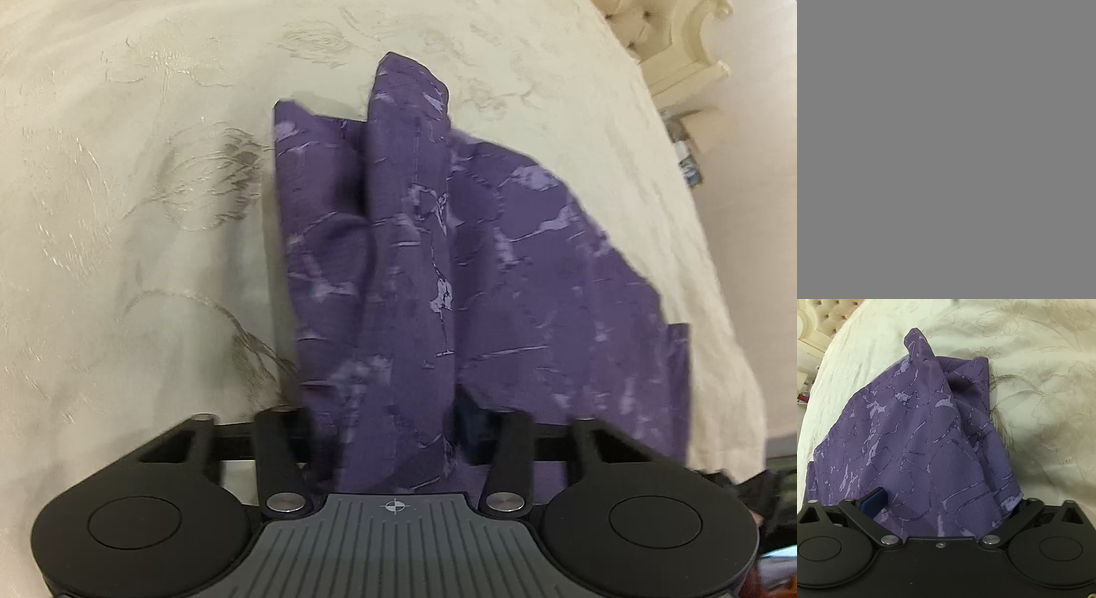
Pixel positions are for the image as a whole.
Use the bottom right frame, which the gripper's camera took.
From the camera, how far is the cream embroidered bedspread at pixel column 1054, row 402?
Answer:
Estimated at 10.5 cm.
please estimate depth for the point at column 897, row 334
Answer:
Estimated at 31.8 cm.
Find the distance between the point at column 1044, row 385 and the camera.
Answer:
Somewhere near 11.3 cm.
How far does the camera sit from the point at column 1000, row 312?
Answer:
Depth: 14.7 cm.
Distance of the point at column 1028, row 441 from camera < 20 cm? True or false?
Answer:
True
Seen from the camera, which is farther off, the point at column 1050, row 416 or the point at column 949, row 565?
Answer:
The point at column 1050, row 416 is the farther one.
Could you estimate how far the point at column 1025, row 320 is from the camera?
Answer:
Approximately 12.4 cm.
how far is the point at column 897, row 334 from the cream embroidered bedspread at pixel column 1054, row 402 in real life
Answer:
Estimated: 36.5 cm.
